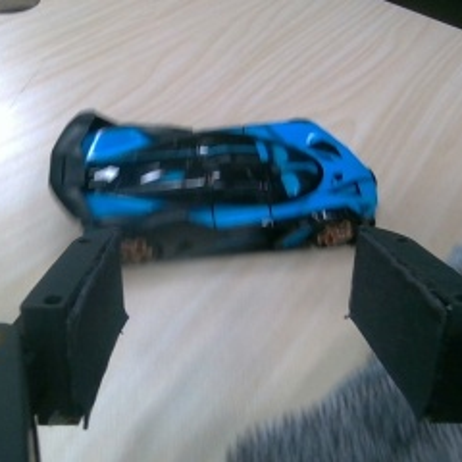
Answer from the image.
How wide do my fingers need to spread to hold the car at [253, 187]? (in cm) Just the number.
5.7

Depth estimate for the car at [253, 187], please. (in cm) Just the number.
17.8

